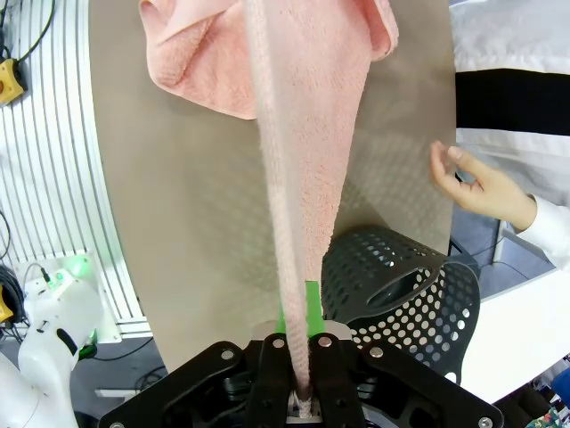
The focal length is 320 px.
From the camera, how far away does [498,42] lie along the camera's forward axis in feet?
1.222

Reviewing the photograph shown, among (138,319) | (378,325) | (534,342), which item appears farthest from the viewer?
(534,342)

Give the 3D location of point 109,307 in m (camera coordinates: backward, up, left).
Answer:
(-0.646, -0.206, 0.412)

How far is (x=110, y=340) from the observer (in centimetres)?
66.3

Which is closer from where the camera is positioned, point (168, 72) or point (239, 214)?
point (168, 72)

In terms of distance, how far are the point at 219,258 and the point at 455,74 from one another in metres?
0.526

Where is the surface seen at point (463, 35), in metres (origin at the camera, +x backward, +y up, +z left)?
(-0.436, 0.318, -0.306)

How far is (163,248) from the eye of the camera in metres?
0.488

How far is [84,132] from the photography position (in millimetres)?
525

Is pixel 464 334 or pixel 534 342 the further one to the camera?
pixel 534 342

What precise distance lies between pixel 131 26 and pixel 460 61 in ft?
1.766

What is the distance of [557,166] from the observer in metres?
0.341

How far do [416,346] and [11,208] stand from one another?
34.75 inches

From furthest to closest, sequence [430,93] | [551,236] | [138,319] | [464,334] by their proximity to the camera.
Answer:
[138,319] > [430,93] > [464,334] > [551,236]

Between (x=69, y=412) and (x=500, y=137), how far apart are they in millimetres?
856

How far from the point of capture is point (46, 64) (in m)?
0.460

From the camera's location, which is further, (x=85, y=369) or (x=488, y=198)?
(x=85, y=369)

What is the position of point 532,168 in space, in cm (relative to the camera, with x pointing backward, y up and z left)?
(-39.3, 7.8, -37.9)

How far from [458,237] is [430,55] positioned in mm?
1473

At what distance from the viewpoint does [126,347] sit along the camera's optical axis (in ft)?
4.898

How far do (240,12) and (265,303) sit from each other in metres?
0.461

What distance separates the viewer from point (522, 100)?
36.1cm

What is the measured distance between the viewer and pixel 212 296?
20.92 inches
